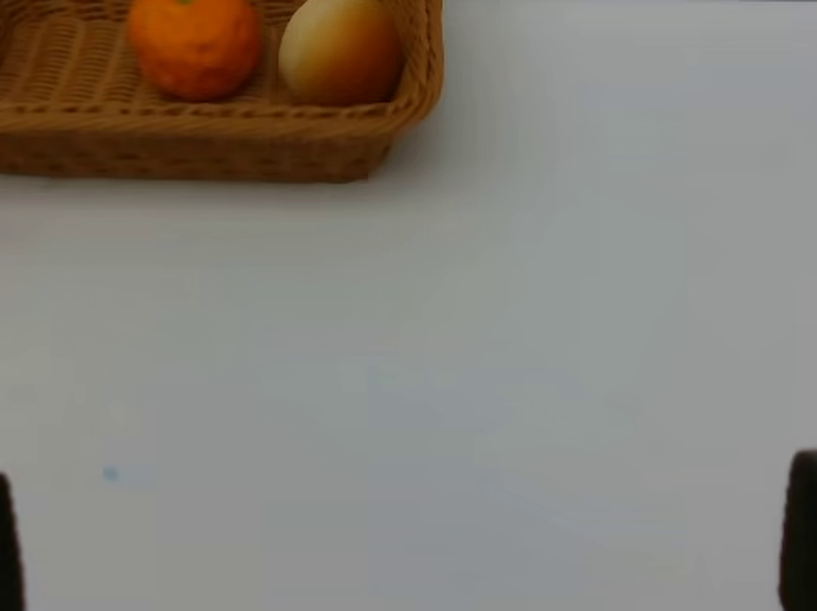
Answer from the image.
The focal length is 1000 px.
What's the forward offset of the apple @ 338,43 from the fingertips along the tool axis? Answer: approximately 42.9 cm
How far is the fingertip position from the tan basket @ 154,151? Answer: approximately 43.4 cm
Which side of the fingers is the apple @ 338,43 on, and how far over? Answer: 1.7 cm left
